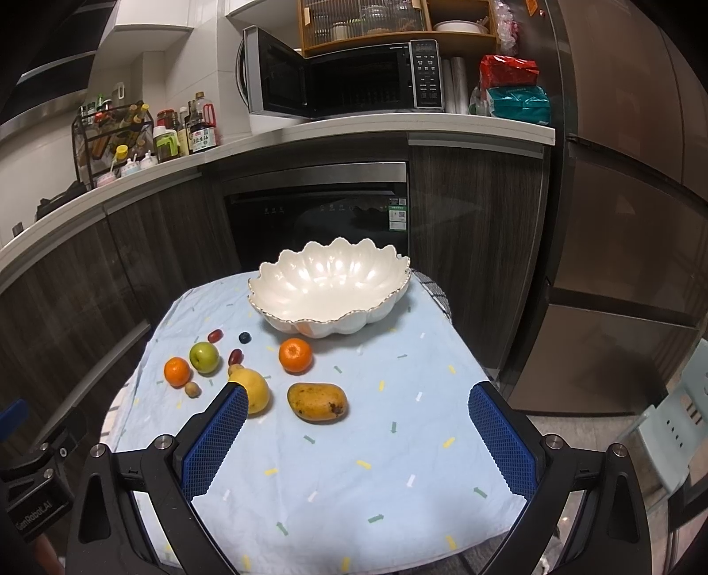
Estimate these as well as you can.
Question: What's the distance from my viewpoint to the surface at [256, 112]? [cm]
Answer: 45.4

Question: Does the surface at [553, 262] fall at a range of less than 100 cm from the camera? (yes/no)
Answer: Yes

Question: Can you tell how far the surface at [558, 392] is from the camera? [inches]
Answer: 24.5

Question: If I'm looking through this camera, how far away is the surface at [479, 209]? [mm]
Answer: 558

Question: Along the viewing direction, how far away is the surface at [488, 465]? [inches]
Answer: 8.6

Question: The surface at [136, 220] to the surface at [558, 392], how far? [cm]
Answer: 127.6

